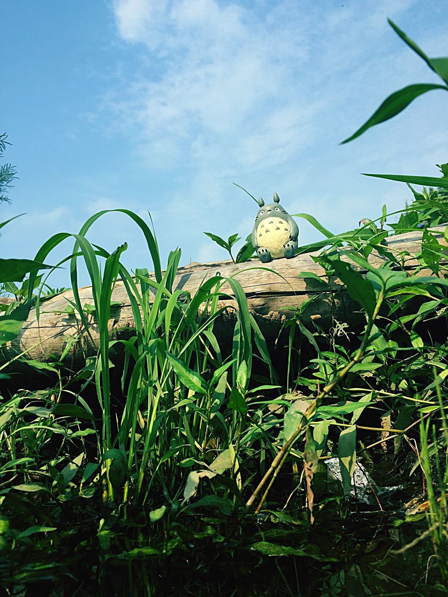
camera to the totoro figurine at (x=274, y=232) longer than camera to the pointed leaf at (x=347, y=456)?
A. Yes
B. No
A
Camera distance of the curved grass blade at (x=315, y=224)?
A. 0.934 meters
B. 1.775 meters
A
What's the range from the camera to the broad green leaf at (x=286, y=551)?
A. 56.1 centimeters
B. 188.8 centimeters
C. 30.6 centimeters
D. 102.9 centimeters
A
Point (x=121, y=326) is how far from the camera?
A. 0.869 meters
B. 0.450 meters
A
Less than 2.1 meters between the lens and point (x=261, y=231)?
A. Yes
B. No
A
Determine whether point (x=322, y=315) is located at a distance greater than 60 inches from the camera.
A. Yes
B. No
B
